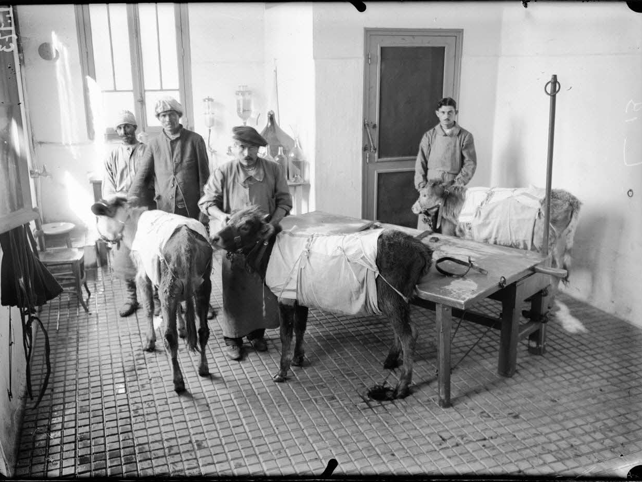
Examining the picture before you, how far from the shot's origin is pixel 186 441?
12.9 ft

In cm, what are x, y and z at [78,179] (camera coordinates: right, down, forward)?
(-183, -46, 419)

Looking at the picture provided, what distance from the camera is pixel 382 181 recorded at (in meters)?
7.29

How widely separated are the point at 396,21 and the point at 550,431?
4851mm

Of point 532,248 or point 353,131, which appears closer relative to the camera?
point 532,248

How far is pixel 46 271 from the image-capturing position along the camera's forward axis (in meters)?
4.00

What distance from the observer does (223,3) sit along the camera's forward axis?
3.14 m

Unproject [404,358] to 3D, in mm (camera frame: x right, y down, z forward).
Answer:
(669, 933, 4434)

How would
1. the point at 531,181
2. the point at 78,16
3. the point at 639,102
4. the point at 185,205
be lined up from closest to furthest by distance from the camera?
the point at 78,16 < the point at 639,102 < the point at 185,205 < the point at 531,181

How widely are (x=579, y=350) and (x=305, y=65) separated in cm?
441

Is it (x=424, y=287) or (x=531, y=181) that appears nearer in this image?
(x=424, y=287)

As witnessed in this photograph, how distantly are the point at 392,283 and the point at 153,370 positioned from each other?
2.30 meters

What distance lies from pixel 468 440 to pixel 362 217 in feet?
12.8

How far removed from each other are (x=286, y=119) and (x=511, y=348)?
4342 mm

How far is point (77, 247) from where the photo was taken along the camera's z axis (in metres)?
4.91

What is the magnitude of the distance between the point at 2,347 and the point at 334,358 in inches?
108

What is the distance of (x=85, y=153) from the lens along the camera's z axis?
13.2 feet

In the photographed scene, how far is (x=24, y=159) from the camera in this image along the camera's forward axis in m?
3.38

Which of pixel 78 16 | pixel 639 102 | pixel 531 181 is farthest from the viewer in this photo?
pixel 531 181

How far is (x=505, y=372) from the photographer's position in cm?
478

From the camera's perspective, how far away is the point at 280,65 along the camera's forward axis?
23.3 feet

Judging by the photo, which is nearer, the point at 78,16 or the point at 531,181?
the point at 78,16

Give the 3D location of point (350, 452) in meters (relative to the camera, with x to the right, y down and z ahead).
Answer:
(0.20, 1.45, 3.82)
